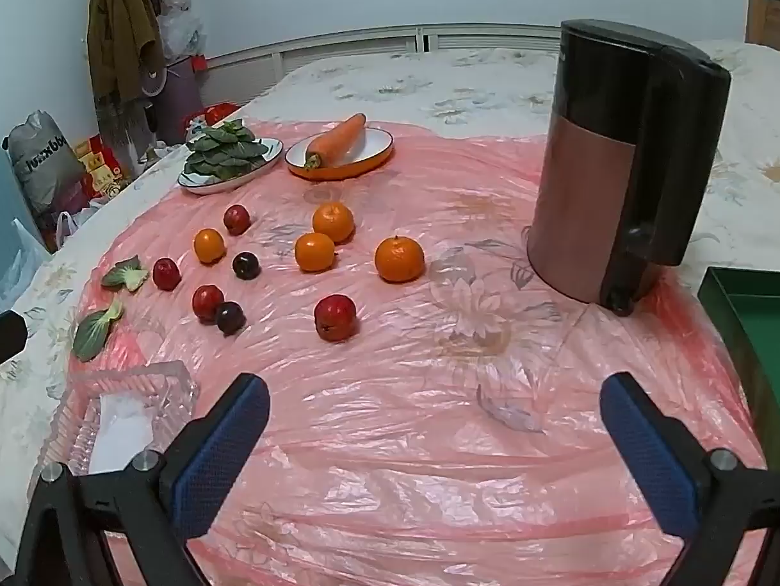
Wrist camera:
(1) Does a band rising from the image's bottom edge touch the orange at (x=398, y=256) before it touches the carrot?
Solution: yes
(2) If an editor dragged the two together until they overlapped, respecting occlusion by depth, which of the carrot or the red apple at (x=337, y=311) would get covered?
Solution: the carrot
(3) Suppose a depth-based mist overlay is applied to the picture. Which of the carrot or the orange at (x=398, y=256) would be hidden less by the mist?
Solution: the orange
